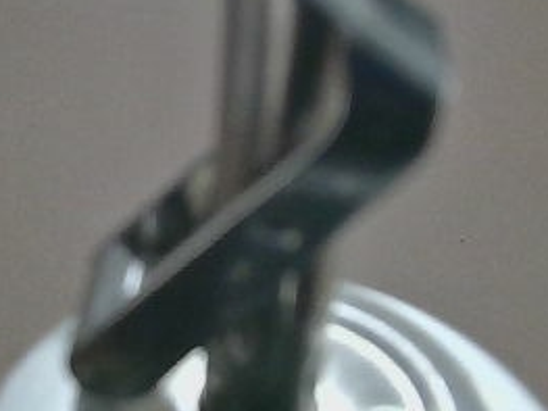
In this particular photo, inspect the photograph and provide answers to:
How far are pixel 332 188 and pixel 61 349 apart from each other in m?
0.075

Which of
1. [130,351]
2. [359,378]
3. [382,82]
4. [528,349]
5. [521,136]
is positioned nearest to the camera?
[382,82]

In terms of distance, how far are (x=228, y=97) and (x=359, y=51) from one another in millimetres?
22

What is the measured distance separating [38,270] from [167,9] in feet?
0.577

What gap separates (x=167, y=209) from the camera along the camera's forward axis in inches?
5.61

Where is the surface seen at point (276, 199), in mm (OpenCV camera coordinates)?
(0, -1, 125)

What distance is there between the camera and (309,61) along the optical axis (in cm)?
12.1

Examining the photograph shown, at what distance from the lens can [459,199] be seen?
15.51 inches

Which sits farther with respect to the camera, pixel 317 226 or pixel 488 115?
pixel 488 115

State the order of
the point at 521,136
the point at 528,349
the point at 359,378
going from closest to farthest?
1. the point at 359,378
2. the point at 528,349
3. the point at 521,136

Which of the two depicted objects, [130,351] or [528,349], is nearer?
[130,351]

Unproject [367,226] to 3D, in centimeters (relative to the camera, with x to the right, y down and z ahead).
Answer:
(3.5, 0.8, 37.3)

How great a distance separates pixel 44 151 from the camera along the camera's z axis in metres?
0.367

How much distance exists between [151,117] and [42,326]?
11.8cm

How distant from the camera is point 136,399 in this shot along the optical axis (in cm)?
15.5

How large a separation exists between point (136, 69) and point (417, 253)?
0.144m

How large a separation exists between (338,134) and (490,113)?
33.1 cm

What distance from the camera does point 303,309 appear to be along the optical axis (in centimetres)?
13.6

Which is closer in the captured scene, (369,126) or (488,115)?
(369,126)

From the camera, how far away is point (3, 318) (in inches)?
12.04

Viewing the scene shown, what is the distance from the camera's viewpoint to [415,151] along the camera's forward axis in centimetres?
12.4

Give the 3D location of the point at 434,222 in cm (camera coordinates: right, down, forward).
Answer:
(6.0, 0.7, 38.1)

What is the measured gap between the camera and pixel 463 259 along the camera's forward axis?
370 mm
